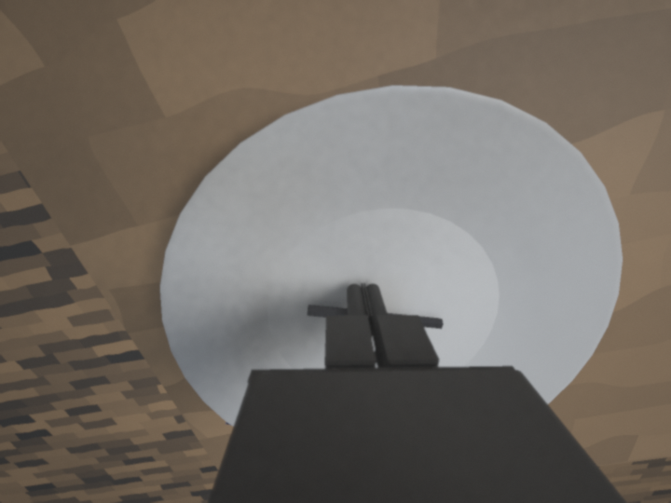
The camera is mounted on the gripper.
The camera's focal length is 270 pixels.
Tell me how far into the scene the spot at pixel (x=169, y=476) sits, measured from the camera.
A: 131.6 cm
B: 252.7 cm
A
From where the camera stands, is the plate at (x=399, y=223) or the spot at pixel (x=410, y=75) closer?
A: the plate at (x=399, y=223)
B: the spot at pixel (x=410, y=75)
B
What's the distance from my viewpoint to the spot at pixel (x=180, y=490)?
A: 136.7 cm
B: 265.7 cm
A
From this vantage point, how far off is the spot at pixel (x=352, y=3)?
A: 11.0 cm
B: 7.8 cm
A
